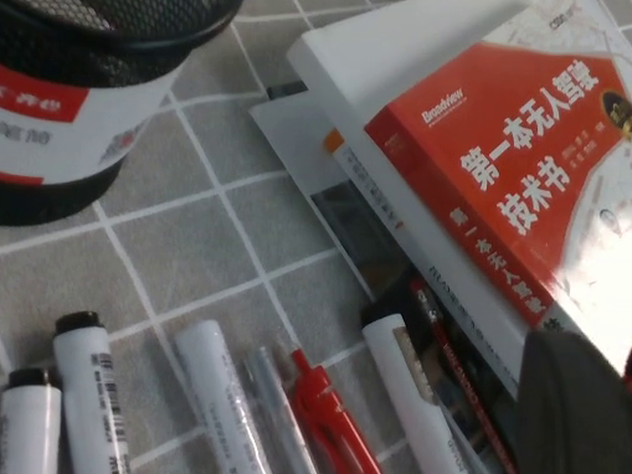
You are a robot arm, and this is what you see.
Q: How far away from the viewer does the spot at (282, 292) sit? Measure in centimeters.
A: 27.8 centimeters
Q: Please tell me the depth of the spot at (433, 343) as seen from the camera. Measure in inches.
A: 11.8 inches
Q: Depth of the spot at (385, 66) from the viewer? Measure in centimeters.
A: 30.7 centimeters
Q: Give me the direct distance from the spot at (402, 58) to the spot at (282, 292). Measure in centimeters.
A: 11.2 centimeters
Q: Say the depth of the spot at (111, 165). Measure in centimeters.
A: 23.7 centimeters
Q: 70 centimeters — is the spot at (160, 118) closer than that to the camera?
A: Yep
